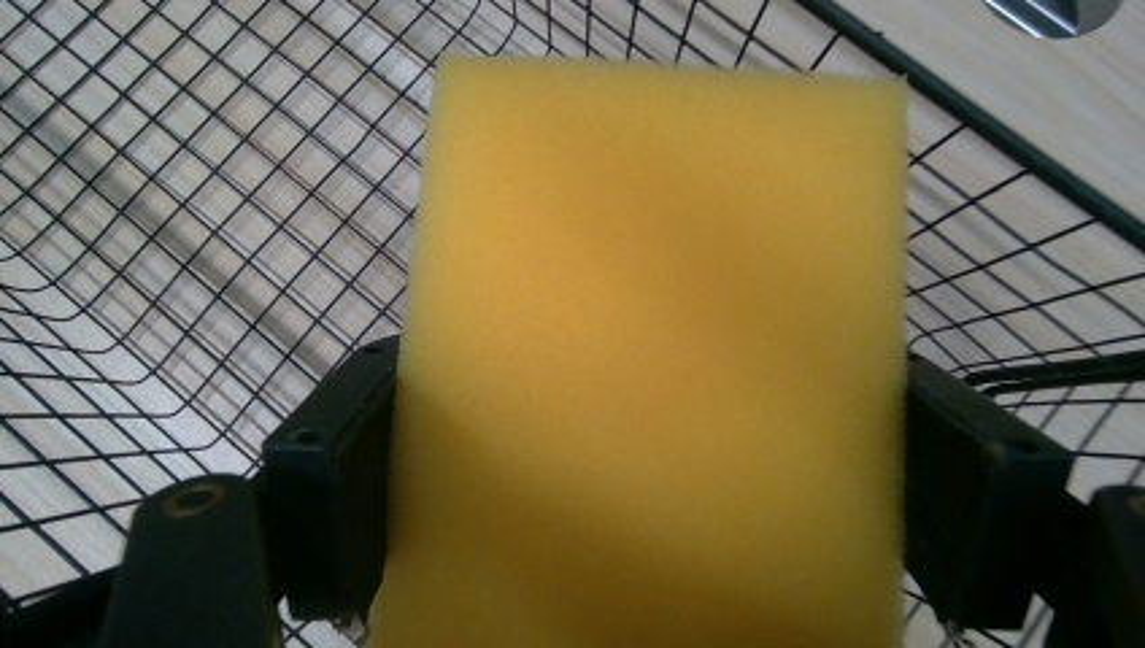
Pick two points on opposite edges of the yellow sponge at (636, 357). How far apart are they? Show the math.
Physical size ≈ 6.5 cm
Endpoints: (403, 351), (902, 364)
Apparent size = √((902 - 403)² + (364 - 351)²) = 499 px
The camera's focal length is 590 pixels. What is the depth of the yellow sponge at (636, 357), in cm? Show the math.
Distance = focal length × physical size / apparent size = 590 × 6.5 / 499 = 7.7 cm
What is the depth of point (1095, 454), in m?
0.140
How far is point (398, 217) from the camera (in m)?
0.166
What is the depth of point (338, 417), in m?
0.069
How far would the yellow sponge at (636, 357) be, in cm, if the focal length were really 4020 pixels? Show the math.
Distance = focal length × physical size / apparent size = 4020 × 6.5 / 499 = 52.4 cm
